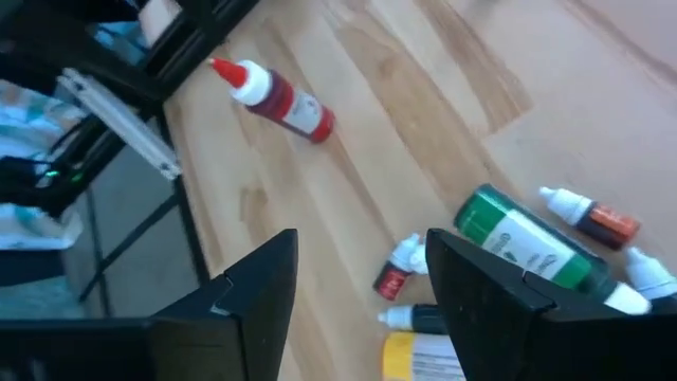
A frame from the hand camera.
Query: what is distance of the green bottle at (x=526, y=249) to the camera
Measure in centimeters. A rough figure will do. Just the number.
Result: 18
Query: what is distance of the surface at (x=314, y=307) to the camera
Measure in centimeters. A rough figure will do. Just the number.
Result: 28
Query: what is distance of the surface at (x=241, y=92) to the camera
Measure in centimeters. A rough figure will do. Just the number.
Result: 23
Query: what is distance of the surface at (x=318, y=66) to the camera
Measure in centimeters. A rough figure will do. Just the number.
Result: 32
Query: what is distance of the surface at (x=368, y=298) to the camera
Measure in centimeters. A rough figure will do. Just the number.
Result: 26
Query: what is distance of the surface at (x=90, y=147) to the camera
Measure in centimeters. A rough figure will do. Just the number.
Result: 50
